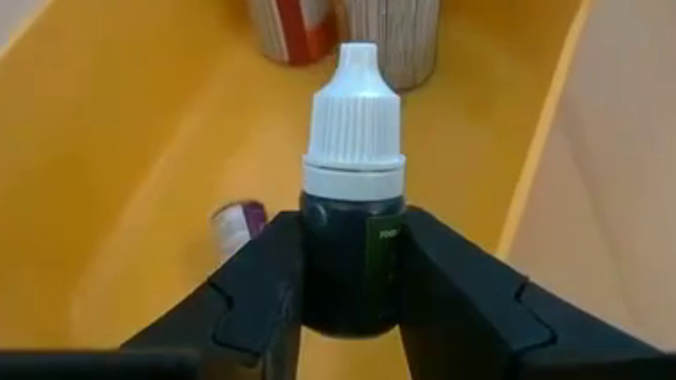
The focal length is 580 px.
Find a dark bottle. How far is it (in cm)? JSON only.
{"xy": [354, 160], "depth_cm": 9.6}
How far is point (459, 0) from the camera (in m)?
0.219
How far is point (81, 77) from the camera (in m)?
0.177
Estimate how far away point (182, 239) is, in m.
0.200
